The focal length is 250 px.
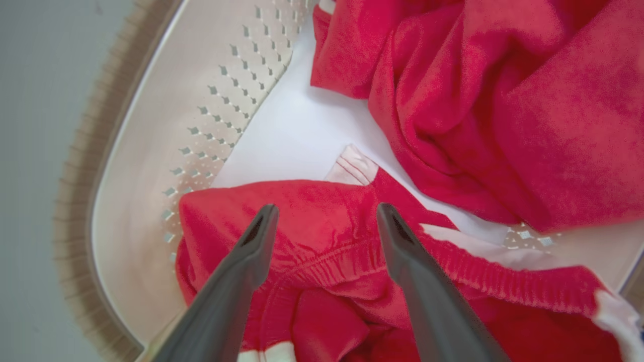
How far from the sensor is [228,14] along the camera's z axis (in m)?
0.114

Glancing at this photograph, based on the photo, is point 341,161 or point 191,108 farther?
point 341,161

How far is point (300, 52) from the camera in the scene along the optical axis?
0.187 m

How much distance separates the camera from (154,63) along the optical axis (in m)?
0.094

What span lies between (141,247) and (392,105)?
0.489 feet

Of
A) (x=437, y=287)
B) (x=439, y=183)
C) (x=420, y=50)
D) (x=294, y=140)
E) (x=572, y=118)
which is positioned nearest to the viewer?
(x=437, y=287)

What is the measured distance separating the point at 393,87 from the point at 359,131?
5.5cm

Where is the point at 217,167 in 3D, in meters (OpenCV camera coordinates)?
(-0.073, -0.018, 0.170)

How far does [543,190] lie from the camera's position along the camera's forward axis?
0.119 m

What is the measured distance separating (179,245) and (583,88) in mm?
196

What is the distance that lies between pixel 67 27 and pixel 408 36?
1.106 ft

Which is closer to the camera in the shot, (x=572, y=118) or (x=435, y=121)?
(x=572, y=118)

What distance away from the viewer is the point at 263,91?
18.2 centimetres

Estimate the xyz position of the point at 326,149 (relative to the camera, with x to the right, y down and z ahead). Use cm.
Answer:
(0.4, -3.4, 19.1)

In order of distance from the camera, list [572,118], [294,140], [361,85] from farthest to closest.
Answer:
1. [294,140]
2. [361,85]
3. [572,118]

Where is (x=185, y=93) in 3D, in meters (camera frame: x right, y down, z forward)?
(-0.065, -0.048, 0.116)

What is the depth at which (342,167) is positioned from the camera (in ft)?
0.612

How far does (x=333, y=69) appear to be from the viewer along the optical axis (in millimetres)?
149

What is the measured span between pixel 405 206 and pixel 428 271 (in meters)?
0.110

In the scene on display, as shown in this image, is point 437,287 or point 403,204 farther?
point 403,204

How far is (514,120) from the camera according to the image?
10.3cm

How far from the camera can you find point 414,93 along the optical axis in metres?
0.121

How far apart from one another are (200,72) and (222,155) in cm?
6.3
